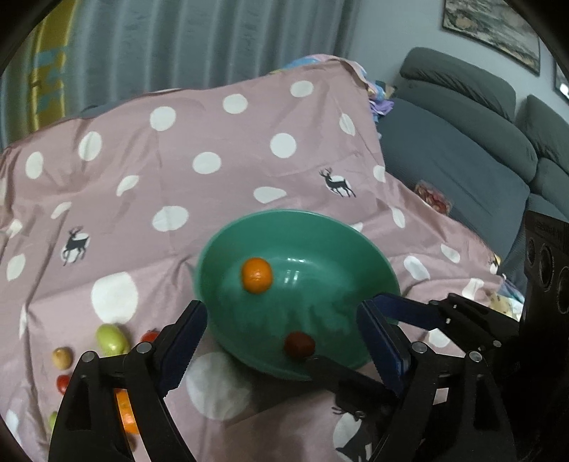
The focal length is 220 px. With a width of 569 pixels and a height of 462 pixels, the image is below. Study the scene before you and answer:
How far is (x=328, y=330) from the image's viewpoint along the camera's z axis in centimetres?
24.4

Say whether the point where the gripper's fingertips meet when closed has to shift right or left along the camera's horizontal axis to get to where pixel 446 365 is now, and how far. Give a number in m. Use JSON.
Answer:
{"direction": "right", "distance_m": 0.065}

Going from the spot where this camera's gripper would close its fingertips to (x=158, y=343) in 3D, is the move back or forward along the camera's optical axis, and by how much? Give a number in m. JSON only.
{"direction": "back", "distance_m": 0.058}

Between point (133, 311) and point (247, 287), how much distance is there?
150mm

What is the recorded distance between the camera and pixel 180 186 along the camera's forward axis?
41.5 centimetres

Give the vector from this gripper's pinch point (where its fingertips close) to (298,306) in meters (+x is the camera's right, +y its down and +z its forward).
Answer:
(0.020, 0.045, 0.135)

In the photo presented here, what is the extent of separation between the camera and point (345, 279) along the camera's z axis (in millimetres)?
286

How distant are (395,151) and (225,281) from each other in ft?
2.079

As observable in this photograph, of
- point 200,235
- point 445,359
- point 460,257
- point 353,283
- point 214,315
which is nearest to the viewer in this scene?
point 445,359

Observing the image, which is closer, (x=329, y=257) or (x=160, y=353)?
(x=160, y=353)

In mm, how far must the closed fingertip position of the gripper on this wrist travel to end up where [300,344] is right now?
99

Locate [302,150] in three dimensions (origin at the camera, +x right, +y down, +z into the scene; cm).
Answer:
(5.3, -24.2, 53.6)

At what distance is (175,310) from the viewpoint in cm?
21.8

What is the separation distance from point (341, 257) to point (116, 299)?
0.299 m

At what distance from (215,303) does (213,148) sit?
0.415m

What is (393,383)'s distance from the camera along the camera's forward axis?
6.3cm

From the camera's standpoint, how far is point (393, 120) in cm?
62.2

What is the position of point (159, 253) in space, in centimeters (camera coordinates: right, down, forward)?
(-18.3, 1.5, 28.9)

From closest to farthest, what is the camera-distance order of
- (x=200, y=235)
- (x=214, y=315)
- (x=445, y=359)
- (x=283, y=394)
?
1. (x=445, y=359)
2. (x=283, y=394)
3. (x=214, y=315)
4. (x=200, y=235)

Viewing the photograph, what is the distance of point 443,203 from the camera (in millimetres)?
477

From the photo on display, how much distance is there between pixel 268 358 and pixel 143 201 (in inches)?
14.32

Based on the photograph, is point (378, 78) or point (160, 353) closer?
point (160, 353)

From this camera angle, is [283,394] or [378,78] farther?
[378,78]

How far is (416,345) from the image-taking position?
6.9 centimetres

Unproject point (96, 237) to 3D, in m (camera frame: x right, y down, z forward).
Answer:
(-0.326, -0.009, 0.280)

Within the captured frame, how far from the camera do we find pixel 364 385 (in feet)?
0.245

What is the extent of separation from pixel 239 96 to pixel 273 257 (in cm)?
47.7
